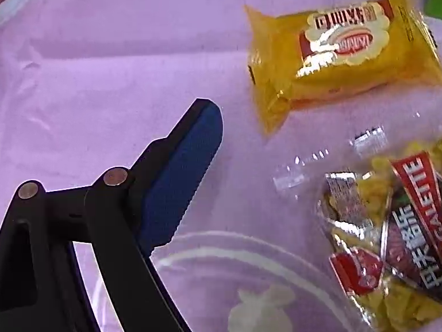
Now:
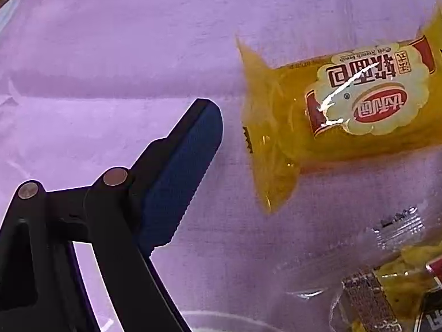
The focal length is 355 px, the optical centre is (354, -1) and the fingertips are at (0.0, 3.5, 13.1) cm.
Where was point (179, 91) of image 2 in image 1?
[190, 49]
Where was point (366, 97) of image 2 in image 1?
[342, 36]
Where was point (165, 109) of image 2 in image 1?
[177, 65]
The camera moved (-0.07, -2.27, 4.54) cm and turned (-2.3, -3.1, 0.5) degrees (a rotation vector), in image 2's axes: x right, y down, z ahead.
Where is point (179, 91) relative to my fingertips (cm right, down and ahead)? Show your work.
In image 1: (190, 49)
Lens distortion: too large to triangulate
Depth by eye ≈ 15.5 cm
Right of the camera ≈ -8.6 cm
Down from the camera ≈ 4.5 cm
Offset = (right, down, depth) - fingertips = (-8.6, 4.5, 15.5) - (0.0, 3.5, 13.1) = (-8.6, 1.0, 2.4) cm
Between the fingers? no
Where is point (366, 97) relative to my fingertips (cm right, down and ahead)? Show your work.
In image 1: (342, 36)
Lens distortion: small
With the camera's turn undone = (342, 36) rotated by (2.3, 3.1, -0.5) degrees = (361, 22)
Shift in y = 22 - 97 = -75 px
Pixels from centre = 22 - (-1) = 23 px
Depth = (focal length * move down - pixels from centre * move ahead) / shift = (355 * (-2.27) - 23 * 4.54) / (-75) = (-805.85 - 104.42) / (-75) = -910.27 / (-75) = 12.1 cm
Right of the camera = (x - centre x) * depth / focal length = (366 - 354) * 12.1 / 355 = 0.4 cm
Down from the camera = (y - centre y) * depth / focal length = (97 - (-1)) * 12.1 / 355 = 3.3 cm
Offset = (right, down, depth) - fingertips = (0.4, 3.3, 12.1) - (0.0, 3.5, 13.1) = (0.4, -0.2, -1.0) cm
Between the fingers? yes
